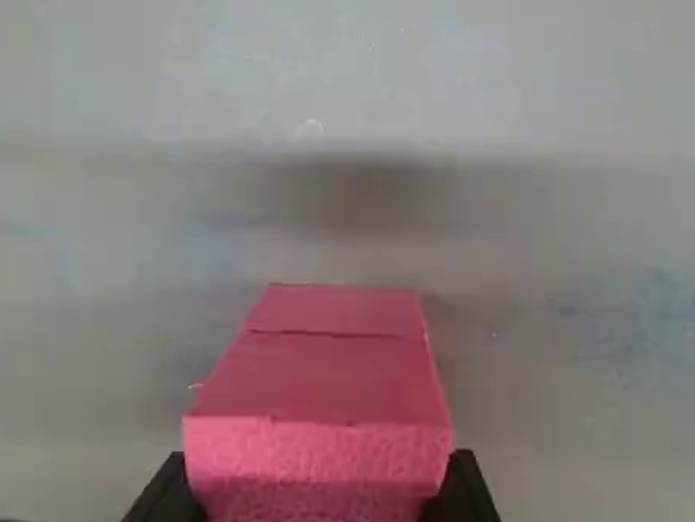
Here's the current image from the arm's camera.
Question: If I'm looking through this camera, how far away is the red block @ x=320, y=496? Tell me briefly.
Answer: The camera is separated from the red block @ x=320, y=496 by 12.2 centimetres.

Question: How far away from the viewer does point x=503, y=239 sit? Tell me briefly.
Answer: Along the camera's viewing axis, point x=503, y=239 is 24.4 centimetres out.

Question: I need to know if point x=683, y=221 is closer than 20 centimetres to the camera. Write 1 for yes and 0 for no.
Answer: 0

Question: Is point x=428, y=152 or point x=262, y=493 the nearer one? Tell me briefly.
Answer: The nearer to the camera, of point x=428, y=152 and point x=262, y=493, is point x=262, y=493.

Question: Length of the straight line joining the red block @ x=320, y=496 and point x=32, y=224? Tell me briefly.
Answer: The vector from the red block @ x=320, y=496 to point x=32, y=224 has a length of 18.7 centimetres.

